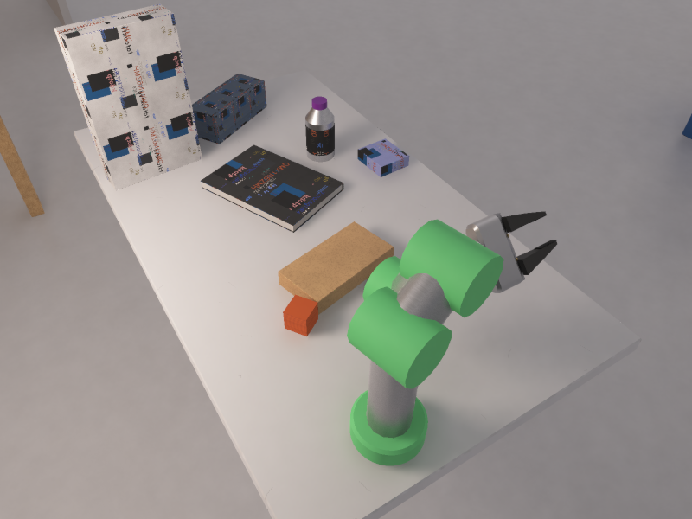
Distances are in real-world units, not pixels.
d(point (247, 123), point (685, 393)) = 1328 millimetres.
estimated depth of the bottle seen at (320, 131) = 1109 millimetres.
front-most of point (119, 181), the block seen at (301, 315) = The block seen at (301, 315).
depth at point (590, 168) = 2247 millimetres.
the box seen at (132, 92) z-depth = 991 millimetres.
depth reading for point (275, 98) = 1348 millimetres.
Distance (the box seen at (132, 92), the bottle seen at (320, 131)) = 348 millimetres.
